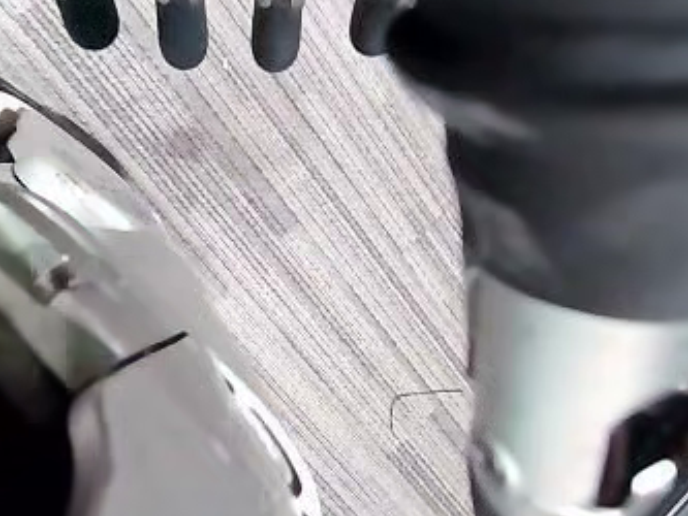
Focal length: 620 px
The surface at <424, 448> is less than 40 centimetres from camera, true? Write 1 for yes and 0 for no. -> 0
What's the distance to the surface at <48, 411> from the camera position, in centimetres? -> 11.2 centimetres
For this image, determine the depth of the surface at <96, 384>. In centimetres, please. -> 12.2 centimetres
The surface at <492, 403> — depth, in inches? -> 3.9 inches
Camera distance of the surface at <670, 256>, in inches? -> 3.0 inches
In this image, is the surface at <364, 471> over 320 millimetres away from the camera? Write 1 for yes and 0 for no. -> 1
